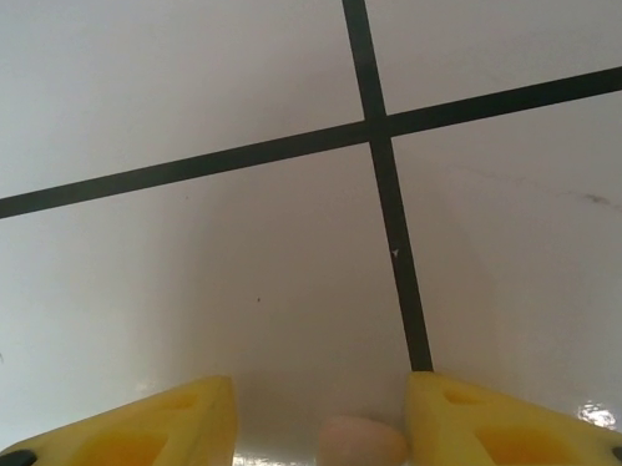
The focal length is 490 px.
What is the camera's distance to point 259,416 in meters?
0.099

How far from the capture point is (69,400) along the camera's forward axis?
10.4 centimetres

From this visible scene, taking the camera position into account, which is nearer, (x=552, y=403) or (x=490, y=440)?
(x=490, y=440)

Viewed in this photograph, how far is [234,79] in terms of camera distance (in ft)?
0.298

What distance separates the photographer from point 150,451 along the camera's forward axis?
7.3 centimetres

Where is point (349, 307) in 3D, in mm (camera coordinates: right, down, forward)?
(7, 14, 94)

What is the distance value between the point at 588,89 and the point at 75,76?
0.311 feet

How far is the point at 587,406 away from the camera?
92 millimetres

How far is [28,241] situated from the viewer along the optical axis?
0.100 meters

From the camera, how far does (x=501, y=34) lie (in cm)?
8.5

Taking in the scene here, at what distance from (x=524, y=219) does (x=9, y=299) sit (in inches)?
4.08

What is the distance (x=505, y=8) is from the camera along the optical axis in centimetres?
8.4

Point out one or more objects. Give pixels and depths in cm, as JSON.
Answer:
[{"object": "pale pink earbud", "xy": [362, 449], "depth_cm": 9.4}]

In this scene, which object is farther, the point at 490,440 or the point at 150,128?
the point at 150,128

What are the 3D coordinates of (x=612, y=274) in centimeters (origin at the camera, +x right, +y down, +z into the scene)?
(5.4, 0.7, 8.8)

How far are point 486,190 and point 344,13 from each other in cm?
4.1

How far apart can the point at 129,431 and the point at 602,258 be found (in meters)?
0.084
